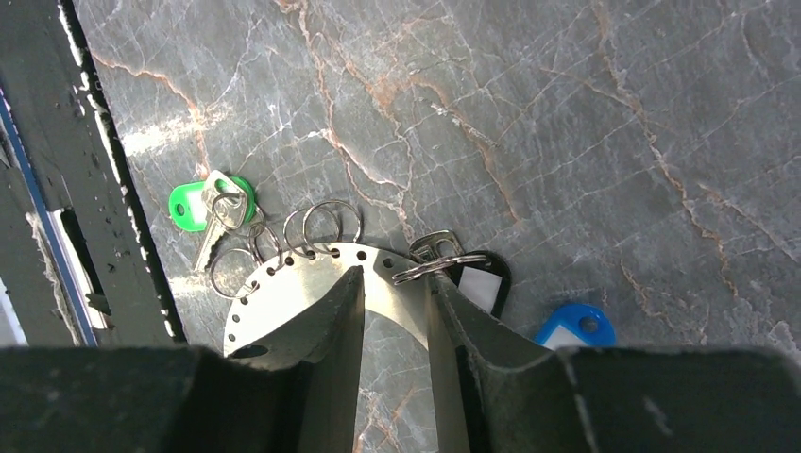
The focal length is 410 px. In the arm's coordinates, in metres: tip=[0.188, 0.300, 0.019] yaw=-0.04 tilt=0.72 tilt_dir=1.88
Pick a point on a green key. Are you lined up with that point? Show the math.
Green key: at (187, 208)
Going straight down, the gripper lands at: (403, 263)
Offset right in the image ≈ -0.106 m
Offset up in the image ≈ 0.017 m
Image right, in the arm's axes = (cos(yaw), sin(yaw)) = (cos(-0.04), sin(-0.04)) = (0.999, -0.040)
Image up, in the arm's axes = (-sin(yaw), cos(yaw)) = (0.040, 0.999)
Move = offset right * image right + offset up * image up = -0.106 * (0.999, -0.040) + 0.017 * (0.040, 0.999) = (-0.105, 0.021) m
Goal = tip + move = (0.188, 0.300) + (-0.105, 0.021) = (0.083, 0.321) m
Distance to move = sqrt((-0.105)^2 + 0.021^2) = 0.107 m
Lined up (within 0.02 m)? 0.107 >= 0.02, so no
